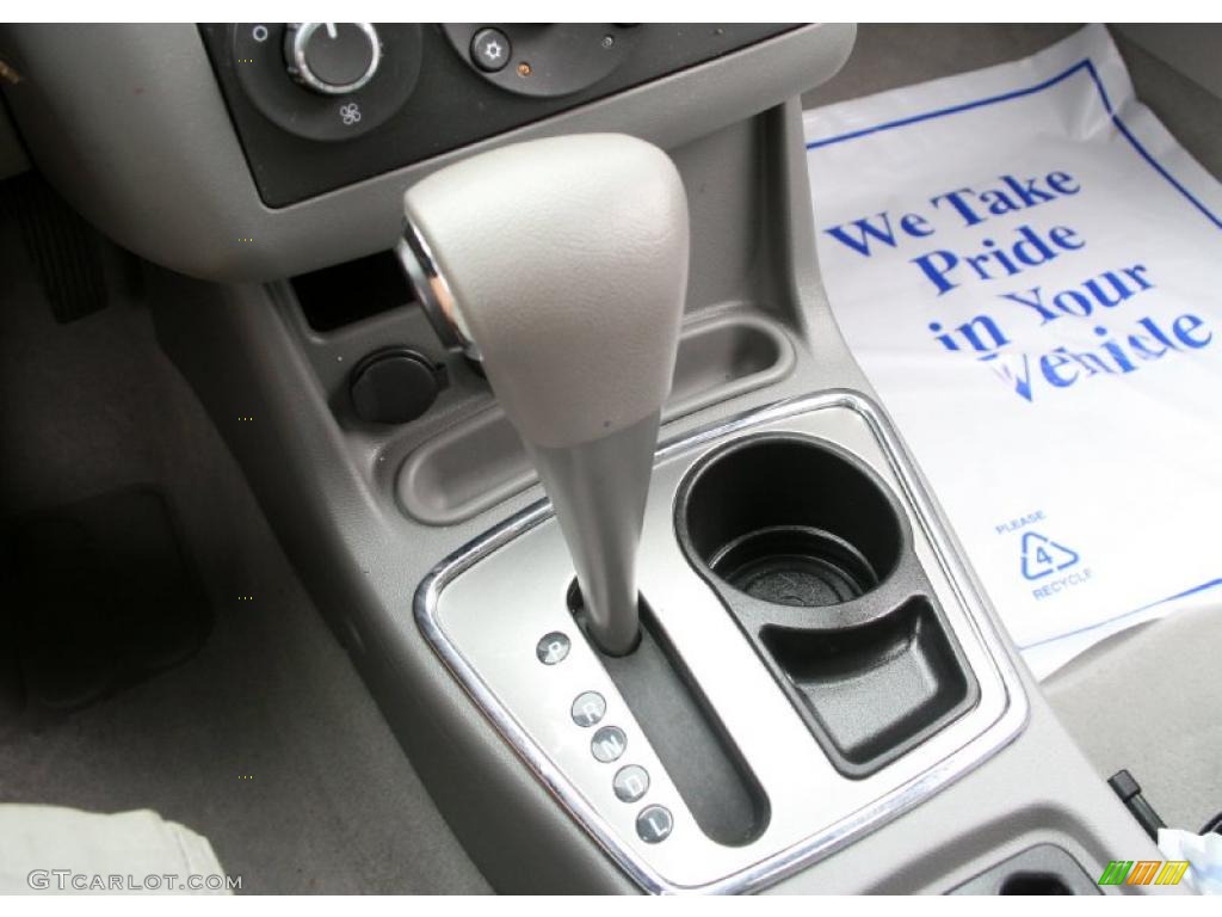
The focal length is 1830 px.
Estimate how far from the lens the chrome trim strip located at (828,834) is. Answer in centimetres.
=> 63.9 centimeters
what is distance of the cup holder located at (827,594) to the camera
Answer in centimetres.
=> 73.7 centimeters
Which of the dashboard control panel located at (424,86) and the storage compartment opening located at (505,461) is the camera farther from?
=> The storage compartment opening
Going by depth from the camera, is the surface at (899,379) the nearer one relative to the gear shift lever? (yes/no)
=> No
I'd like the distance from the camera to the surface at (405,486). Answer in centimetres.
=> 71.3 centimeters
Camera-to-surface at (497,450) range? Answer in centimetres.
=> 73.9 centimeters
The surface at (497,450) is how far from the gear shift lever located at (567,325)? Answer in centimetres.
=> 23.9 centimeters
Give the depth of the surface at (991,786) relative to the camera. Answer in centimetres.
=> 65.2 centimeters
